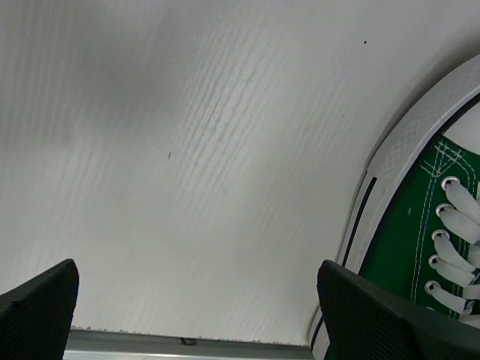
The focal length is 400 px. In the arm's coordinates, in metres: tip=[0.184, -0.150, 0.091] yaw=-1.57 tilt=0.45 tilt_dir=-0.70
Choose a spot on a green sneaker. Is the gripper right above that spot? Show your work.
Green sneaker: pixel (439, 215)
Going straight down, the gripper lands at: (154, 182)
Error right in the picture ≈ 0.158 m
Error up in the picture ≈ -0.023 m
Picture right, in the arm's axes = (cos(yaw), sin(yaw)) = (cos(-1.57), sin(-1.57)) = (0.001, -1.000)
Picture up, in the arm's axes = (-sin(yaw), cos(yaw)) = (1.000, 0.001)
Move = error right × picture right + error up × picture up = 0.158 × (0.001, -1.000) + (-0.023) × (1.000, 0.001) = (-0.023, -0.158) m
Target = tip + move = (0.184, -0.150) + (-0.023, -0.158) = (0.161, -0.308) m
Length of the move = √((-0.023)² + (-0.158)²) = 0.160 m
Lined up (within 0.02 m)? 0.160 ≥ 0.02, so no
